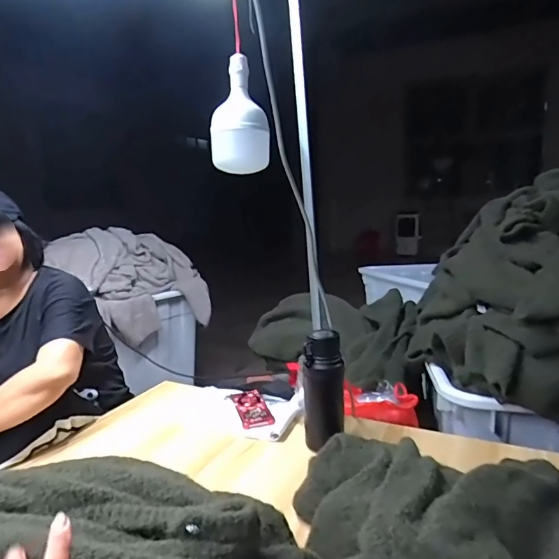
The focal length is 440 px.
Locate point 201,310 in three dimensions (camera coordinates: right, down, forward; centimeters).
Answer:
(-36.1, 14.4, 205.8)

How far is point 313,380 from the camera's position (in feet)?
2.851

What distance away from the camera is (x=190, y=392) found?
117.3 cm

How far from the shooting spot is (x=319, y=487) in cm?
69.7

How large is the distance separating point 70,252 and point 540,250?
5.742ft

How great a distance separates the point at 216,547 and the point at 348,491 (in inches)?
10.30

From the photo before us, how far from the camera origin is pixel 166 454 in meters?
0.917

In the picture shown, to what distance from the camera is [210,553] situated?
0.458 meters

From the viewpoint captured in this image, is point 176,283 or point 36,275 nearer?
point 36,275

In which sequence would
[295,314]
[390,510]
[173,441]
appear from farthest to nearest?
1. [295,314]
2. [173,441]
3. [390,510]

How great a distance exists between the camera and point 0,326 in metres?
1.052

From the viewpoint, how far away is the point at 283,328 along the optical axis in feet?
4.911

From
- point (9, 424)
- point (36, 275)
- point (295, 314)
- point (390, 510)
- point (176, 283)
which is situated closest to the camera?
point (390, 510)

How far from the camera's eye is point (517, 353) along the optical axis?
3.047 ft

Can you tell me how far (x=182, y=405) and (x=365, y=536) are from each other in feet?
2.137

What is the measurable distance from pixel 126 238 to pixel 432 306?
4.772ft

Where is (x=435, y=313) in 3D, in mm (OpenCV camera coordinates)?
(421, 92, 1194)

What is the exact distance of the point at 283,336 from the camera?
1493 mm

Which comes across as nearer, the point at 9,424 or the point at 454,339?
the point at 9,424

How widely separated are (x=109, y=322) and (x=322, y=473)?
137.6 cm

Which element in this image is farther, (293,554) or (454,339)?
(454,339)

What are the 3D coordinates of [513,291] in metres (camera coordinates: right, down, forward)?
(0.530, 0.027, 1.002)

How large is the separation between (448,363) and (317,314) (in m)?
0.340
